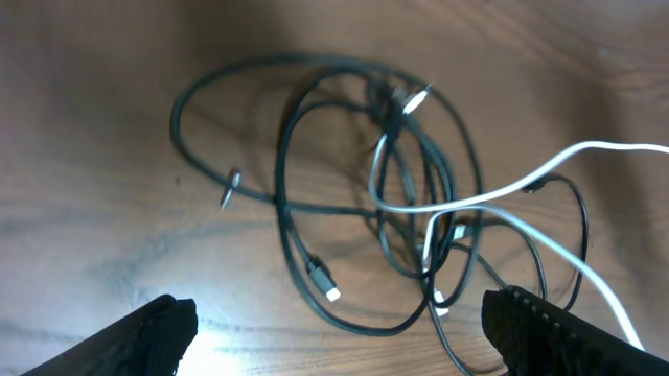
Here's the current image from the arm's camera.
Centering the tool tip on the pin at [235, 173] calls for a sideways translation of 6 centimetres to the left.
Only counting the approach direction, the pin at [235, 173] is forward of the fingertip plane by 13 centimetres.
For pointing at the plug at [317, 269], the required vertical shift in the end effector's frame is down.
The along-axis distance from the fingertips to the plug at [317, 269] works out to 11 centimetres.
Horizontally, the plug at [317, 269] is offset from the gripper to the left.
